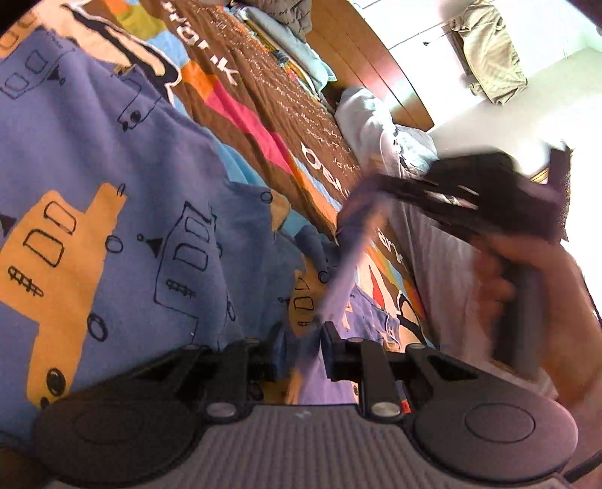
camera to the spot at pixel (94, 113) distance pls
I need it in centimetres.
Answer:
9.4cm
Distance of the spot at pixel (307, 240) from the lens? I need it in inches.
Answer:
9.0in
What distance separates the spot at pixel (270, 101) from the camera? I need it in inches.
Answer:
17.6in
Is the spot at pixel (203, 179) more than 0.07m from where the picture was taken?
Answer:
Yep
